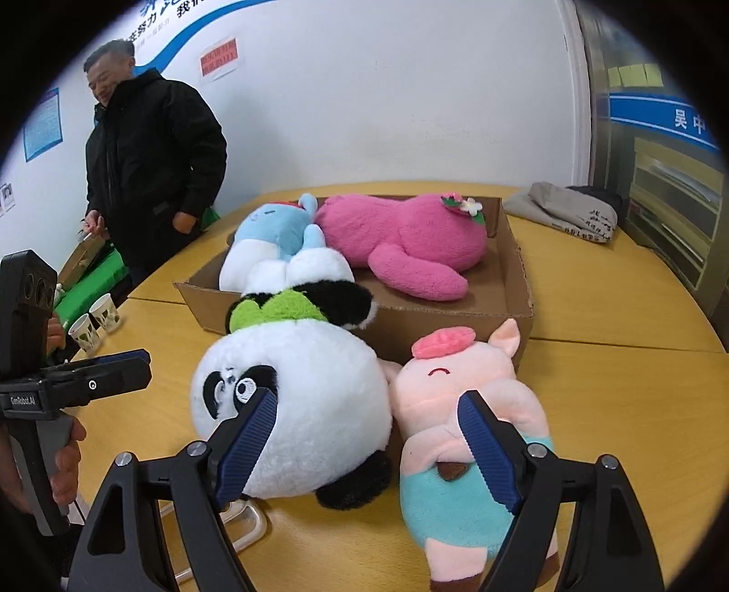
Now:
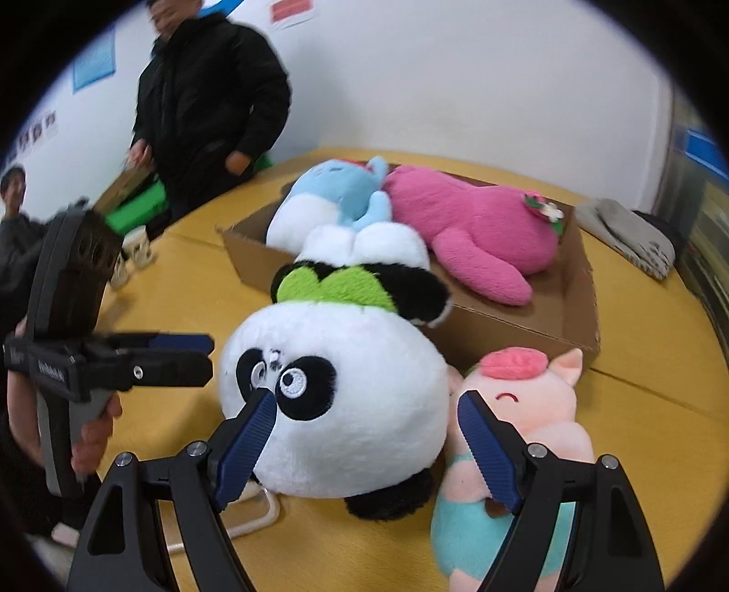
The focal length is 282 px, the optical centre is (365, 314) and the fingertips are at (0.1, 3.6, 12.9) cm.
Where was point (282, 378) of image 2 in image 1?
[237, 388]
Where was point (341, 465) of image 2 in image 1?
[297, 453]
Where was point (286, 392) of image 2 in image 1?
[242, 398]
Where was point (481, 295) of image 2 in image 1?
[419, 298]
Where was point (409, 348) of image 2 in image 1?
[337, 344]
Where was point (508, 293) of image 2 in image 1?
[444, 290]
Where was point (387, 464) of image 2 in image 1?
[335, 445]
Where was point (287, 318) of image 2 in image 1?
[237, 341]
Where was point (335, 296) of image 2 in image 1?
[273, 316]
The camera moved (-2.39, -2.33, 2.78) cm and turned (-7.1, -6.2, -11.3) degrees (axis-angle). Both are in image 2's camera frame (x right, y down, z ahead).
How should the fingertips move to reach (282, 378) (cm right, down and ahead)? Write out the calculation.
Same point in image 1: (237, 388)
Lens distortion: noticeable, but triangulation still works here
Corrected for the turn = (237, 388) rotated by (7.1, 6.2, 11.3) degrees = (266, 328)
Parallax in y = 328 - 378 = -50 px
Pixels from centre = 328 - 314 = 14 px
Depth = (focal length · move down - pixels from centre · move ahead) / parallax = (282 · (-2.33) - 14 · 2.78) / (-50) = (-657.06 - 38.92) / (-50) = -695.98 / (-50) = 13.9 cm
Right of the camera ≈ -4.3 cm
Down from the camera ≈ 3.3 cm
From the fingertips = (right, down, depth) - fingertips = (-4.3, 3.3, 13.9) - (0.1, 3.6, 12.9) = (-4.4, -0.3, 1.0) cm
Between the fingers? maybe
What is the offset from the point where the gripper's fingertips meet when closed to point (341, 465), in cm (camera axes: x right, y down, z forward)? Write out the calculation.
Same point in image 1: (297, 453)
Lens distortion: noticeable, but triangulation still works here
Corrected for the turn = (297, 453) rotated by (7.1, 6.2, 11.3) degrees = (310, 398)
Parallax in y = 398 - 465 = -67 px
Pixels from centre = 398 - 314 = 84 px
Depth = (focal length · move down - pixels from centre · move ahead) / parallax = (282 · (-2.33) - 84 · 2.78) / (-67) = (-657.06 - 233.52) / (-67) = -890.58 / (-67) = 13.3 cm
Right of the camera ≈ -1.2 cm
Down from the camera ≈ 7.9 cm
From the fingertips = (right, down, depth) - fingertips = (-1.2, 7.9, 13.3) - (0.1, 3.6, 12.9) = (-1.3, 4.3, 0.4) cm
Between the fingers? no
